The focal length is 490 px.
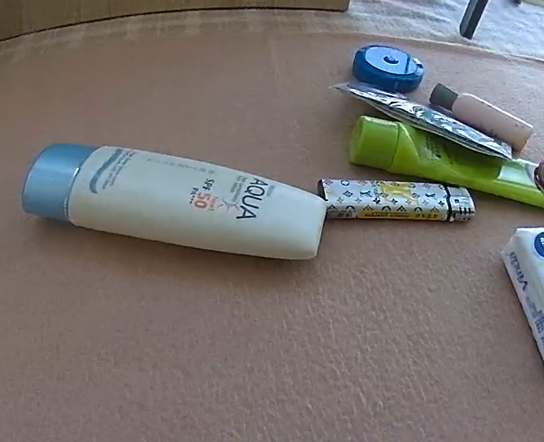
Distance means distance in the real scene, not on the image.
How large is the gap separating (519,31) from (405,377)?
448 millimetres

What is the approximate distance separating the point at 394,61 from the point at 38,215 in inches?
9.91

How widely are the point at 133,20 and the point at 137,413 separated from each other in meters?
0.330

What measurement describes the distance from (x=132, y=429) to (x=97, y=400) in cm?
2.0

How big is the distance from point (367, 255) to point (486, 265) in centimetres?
6.3

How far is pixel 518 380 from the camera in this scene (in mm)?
188

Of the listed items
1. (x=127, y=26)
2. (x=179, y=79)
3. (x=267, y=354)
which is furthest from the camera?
(x=127, y=26)

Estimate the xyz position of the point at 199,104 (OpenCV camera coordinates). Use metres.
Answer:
(-0.047, -0.074, 0.299)

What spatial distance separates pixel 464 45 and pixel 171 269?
0.331 metres

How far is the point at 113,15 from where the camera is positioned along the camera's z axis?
0.383 metres

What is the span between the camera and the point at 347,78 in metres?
0.332

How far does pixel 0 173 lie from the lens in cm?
25.6

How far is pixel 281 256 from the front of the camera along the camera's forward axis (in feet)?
0.689

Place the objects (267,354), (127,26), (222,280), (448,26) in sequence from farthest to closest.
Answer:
(448,26) → (127,26) → (222,280) → (267,354)

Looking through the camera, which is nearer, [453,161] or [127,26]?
[453,161]

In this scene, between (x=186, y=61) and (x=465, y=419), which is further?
(x=186, y=61)

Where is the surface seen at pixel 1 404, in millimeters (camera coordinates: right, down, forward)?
(-118, 65, 171)

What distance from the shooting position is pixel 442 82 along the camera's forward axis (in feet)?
1.136

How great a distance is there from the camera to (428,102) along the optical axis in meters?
0.325

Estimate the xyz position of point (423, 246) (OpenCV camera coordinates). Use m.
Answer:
(0.075, 0.012, 0.236)

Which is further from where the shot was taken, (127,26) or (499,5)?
(499,5)

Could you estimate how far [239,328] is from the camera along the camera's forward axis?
0.654ft

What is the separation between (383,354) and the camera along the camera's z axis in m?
0.194
